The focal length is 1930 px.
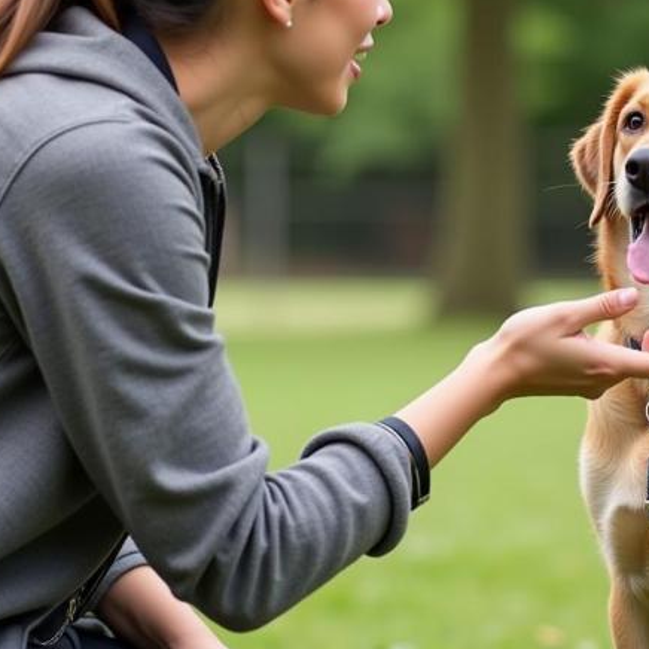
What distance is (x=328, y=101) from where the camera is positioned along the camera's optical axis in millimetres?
3476

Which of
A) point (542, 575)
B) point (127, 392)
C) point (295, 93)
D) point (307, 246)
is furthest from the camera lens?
point (307, 246)

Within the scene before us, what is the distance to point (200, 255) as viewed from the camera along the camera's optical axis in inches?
119

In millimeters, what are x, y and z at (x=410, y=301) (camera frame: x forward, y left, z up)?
(32437, -1439, 388)

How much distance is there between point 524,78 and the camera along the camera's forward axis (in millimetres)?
41177

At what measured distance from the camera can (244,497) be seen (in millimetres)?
3015

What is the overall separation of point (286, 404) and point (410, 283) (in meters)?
22.1

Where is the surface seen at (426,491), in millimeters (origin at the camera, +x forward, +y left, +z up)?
(3286, -174, -285)

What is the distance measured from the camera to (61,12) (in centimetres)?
322

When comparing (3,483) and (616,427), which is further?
(616,427)

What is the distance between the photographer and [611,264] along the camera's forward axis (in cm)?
409

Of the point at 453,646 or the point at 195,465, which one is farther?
the point at 453,646

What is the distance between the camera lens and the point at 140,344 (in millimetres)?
2946

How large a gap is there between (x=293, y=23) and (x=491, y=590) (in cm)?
508

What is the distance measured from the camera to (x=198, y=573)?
3015mm

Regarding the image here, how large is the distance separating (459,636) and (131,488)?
14.0 feet

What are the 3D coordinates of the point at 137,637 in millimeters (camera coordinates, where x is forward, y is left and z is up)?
(3826, 367, -616)

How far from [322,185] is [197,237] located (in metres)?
33.4

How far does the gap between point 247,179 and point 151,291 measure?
111 feet

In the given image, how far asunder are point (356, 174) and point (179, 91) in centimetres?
3466

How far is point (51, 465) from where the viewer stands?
120 inches

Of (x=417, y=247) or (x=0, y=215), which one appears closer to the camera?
(x=0, y=215)

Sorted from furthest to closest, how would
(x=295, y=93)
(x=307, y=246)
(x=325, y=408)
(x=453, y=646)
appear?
(x=307, y=246), (x=325, y=408), (x=453, y=646), (x=295, y=93)
